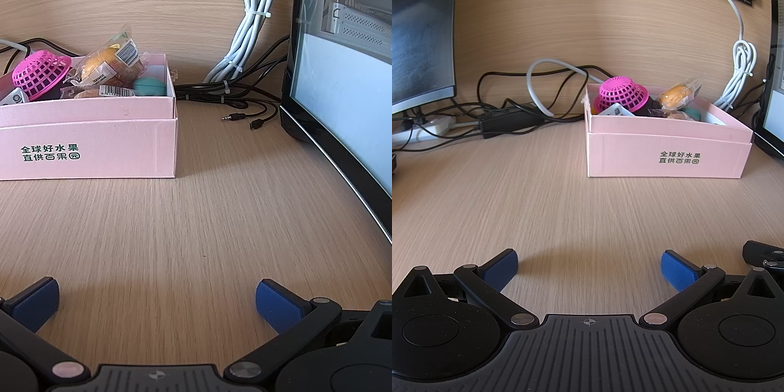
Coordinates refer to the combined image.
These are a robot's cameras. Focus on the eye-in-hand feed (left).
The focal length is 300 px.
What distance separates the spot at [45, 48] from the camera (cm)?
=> Around 34.6 centimeters.
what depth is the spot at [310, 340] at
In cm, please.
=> 6.7 centimeters, roughly.
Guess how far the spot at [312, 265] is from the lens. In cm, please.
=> I'd say 17.1 centimeters.
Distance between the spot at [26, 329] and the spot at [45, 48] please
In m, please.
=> Best guess: 0.405 meters.
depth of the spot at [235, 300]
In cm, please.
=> The camera is 14.7 centimeters from the spot at [235, 300].
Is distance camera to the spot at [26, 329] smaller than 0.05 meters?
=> no
